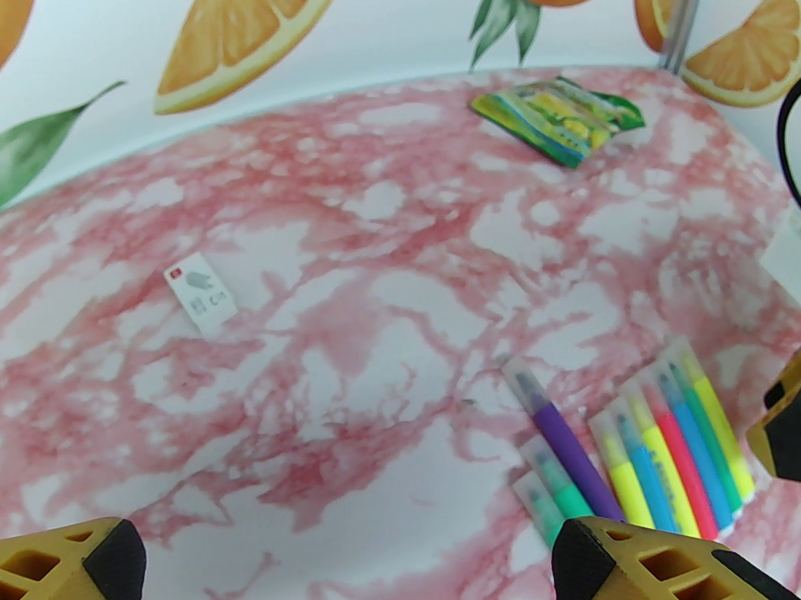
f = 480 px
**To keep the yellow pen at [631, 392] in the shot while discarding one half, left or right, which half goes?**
Left.

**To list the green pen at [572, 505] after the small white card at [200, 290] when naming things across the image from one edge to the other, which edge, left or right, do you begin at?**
Left.

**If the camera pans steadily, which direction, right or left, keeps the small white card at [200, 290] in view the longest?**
Left.

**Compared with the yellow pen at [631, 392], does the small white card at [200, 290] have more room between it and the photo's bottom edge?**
Yes.

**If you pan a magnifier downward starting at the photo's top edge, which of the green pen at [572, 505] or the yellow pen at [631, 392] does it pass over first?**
The yellow pen.

